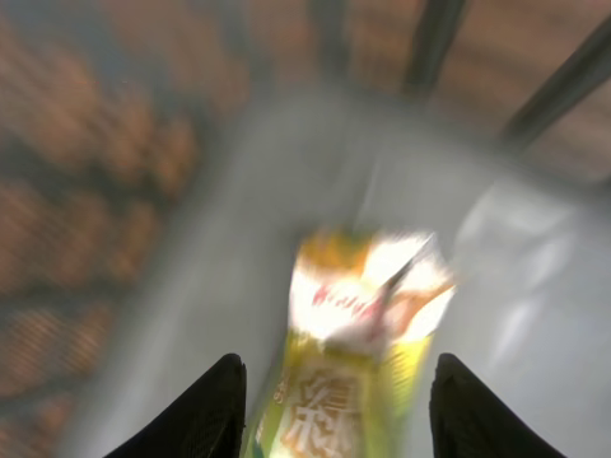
hey which is further back, the point at (x=544, y=197) or the point at (x=140, y=438)
[A] the point at (x=140, y=438)
[B] the point at (x=544, y=197)
Answer: [B] the point at (x=544, y=197)
So is the point at (x=259, y=47) further from the camera than 24 centimetres, would you say?
[A] No
[B] Yes
Answer: [A] No
Quick check: how far is the point at (x=136, y=368) from the point at (x=274, y=220)?
[A] 12 centimetres
[B] 8 centimetres
[C] 6 centimetres
Answer: [B] 8 centimetres
Camera-wise, the point at (x=176, y=99) or the point at (x=136, y=368), which is closer?
[A] the point at (x=176, y=99)
[B] the point at (x=136, y=368)
Answer: [A] the point at (x=176, y=99)
how far away is the point at (x=140, y=438) from the point at (x=336, y=134)
[A] 13 centimetres
[B] 19 centimetres
Answer: [A] 13 centimetres
What is the depth value of the point at (x=274, y=220)?
[A] 12 centimetres
[B] 17 centimetres
[C] 8 centimetres
Answer: [B] 17 centimetres
